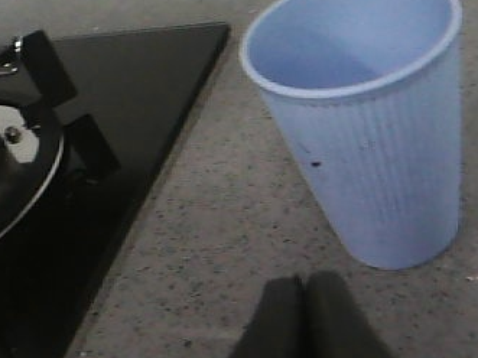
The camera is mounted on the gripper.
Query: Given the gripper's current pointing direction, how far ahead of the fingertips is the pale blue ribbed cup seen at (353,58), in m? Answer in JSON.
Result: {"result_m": 0.200}
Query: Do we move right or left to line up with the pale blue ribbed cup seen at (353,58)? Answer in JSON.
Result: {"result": "right"}
